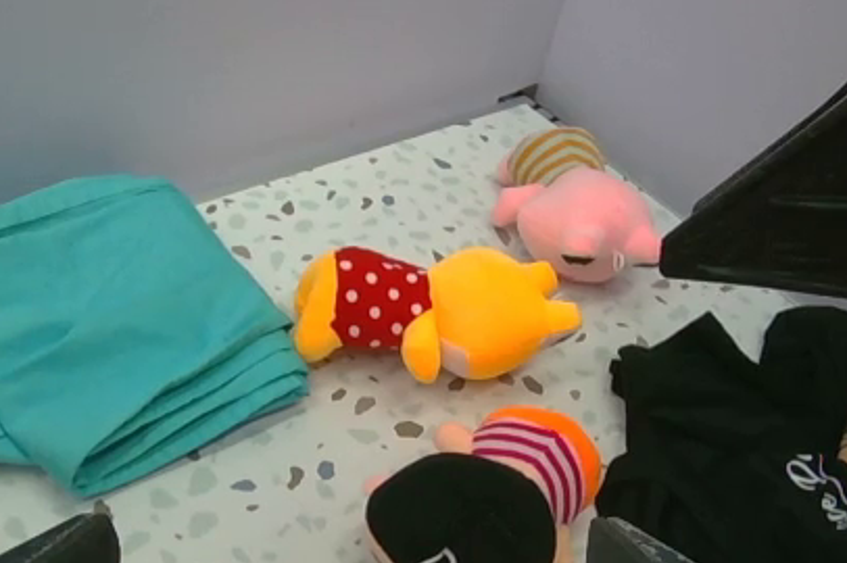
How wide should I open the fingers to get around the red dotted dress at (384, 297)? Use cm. Looks like 6.8 centimetres.
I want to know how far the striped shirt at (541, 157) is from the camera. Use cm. I'd say 74.4 centimetres.
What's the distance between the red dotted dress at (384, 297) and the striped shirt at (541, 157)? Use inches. Roughly 10.4 inches in a straight line.
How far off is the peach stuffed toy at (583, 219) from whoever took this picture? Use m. Its depth is about 0.663 metres.
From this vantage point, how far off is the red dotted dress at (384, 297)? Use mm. Depth: 579 millimetres.
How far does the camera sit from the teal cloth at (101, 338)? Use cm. It's about 54.1 centimetres away.
